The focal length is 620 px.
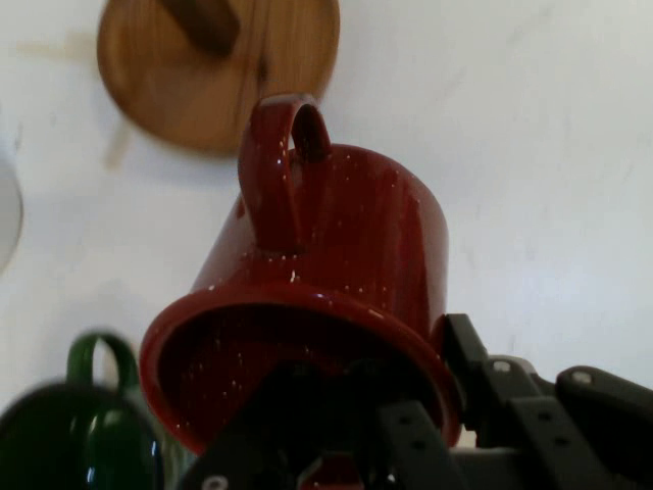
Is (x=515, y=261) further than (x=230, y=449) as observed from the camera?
Yes

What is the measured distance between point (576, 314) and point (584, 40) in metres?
0.153

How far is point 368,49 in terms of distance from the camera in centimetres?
36.6

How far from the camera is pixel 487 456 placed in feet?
0.352

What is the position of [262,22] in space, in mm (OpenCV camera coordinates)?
(-37, -128, 358)

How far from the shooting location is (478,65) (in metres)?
0.354

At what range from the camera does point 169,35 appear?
0.350 metres

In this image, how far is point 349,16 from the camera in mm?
371

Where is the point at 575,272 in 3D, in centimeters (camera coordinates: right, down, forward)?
(13.0, 1.5, 32.6)

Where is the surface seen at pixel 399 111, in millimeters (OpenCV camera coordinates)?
(42, -77, 356)

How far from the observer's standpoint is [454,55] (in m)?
0.357

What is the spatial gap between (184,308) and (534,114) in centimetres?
26.4

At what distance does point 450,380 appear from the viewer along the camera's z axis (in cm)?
14.6

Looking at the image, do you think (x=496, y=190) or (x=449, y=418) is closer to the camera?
(x=449, y=418)

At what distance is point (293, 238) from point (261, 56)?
9.59 inches

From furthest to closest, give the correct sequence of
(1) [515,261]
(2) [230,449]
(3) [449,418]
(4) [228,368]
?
(1) [515,261] → (4) [228,368] → (3) [449,418] → (2) [230,449]

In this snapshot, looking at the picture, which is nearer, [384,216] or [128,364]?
[384,216]

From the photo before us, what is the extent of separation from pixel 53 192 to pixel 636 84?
34.3cm

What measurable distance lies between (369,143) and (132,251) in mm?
154

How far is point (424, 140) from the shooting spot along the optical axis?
351mm

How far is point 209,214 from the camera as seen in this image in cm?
36.4

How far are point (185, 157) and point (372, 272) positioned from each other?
0.255m

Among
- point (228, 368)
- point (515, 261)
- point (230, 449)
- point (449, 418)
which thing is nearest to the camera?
point (230, 449)
